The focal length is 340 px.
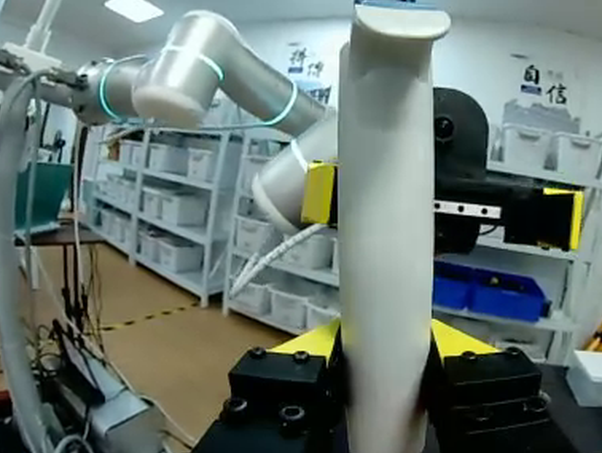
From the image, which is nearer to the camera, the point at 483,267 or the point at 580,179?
the point at 580,179

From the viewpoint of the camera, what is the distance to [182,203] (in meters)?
2.842

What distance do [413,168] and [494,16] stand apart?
9.095 ft

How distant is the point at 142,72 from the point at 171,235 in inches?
114.82

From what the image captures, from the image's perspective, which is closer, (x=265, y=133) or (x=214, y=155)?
(x=265, y=133)

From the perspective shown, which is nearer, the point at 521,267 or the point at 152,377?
the point at 152,377

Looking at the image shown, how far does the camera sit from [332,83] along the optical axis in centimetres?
260.9

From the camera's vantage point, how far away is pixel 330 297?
2253 mm

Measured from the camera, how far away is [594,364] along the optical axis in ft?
1.307

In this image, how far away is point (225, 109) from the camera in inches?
97.15

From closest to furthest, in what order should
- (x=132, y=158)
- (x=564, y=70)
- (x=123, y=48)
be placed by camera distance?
(x=564, y=70) → (x=132, y=158) → (x=123, y=48)

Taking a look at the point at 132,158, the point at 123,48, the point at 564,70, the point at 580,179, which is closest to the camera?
the point at 580,179

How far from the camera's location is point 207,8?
9.469ft

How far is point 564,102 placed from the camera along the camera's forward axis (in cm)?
170.7

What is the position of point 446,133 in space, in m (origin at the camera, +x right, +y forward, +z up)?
(0.092, 0.196, 0.060)

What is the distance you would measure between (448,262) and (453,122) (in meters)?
2.214

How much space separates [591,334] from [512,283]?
0.811 metres

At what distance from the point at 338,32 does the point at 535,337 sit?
9.549 feet

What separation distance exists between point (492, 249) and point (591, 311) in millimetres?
896

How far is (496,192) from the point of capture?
0.557 feet

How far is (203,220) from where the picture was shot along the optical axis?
310.0 cm

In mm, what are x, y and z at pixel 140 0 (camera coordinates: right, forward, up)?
(-1904, 2715, 2259)

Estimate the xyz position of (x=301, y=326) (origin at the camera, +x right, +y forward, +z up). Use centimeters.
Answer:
(-1.6, 214.3, -64.7)
